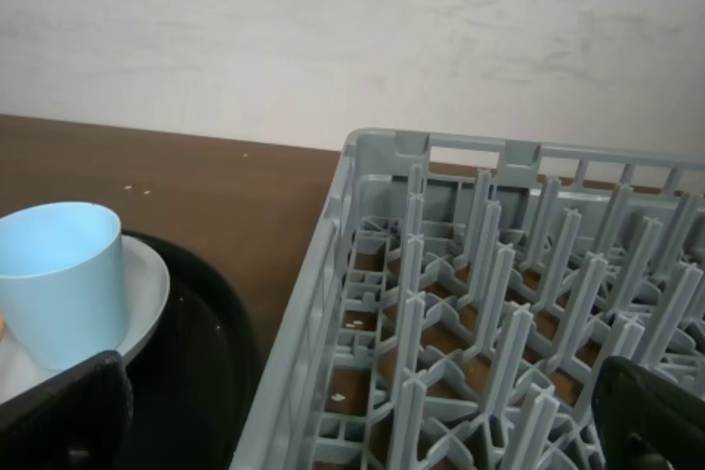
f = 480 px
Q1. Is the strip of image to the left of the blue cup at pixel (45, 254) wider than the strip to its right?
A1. no

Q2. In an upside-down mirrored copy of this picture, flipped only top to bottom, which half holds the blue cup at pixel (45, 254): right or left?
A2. left

